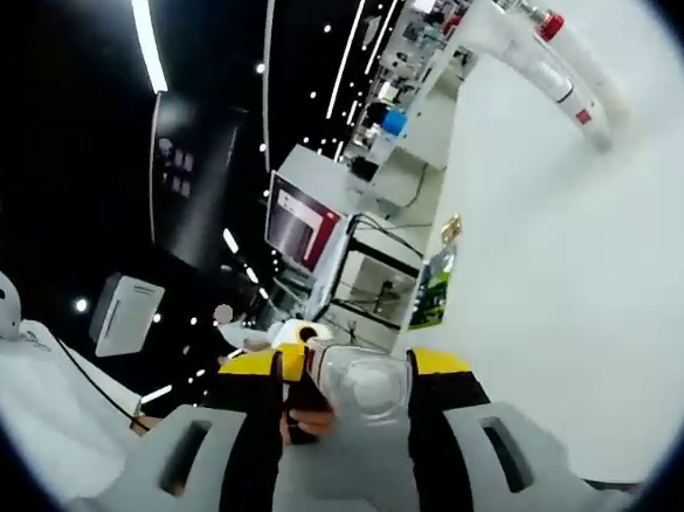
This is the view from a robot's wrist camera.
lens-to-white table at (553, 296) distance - 0.17 m
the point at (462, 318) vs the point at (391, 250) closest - the point at (462, 318)
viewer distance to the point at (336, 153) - 5.27 m
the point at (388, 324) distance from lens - 1.59 m
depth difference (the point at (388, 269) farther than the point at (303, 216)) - 1.42 m
